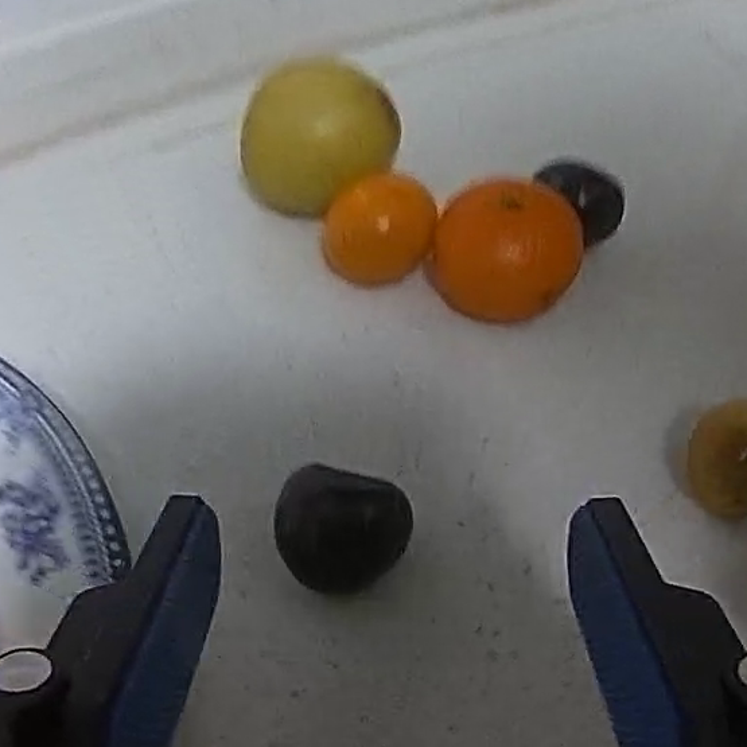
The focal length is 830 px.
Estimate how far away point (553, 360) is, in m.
0.22
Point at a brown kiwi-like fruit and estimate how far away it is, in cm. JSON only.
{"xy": [742, 438], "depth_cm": 17.4}
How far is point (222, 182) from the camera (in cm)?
27.8
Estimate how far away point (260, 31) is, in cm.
32.2
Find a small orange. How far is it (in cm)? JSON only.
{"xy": [510, 237], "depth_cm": 21.1}
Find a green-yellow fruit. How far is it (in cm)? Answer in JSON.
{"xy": [323, 128], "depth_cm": 23.6}
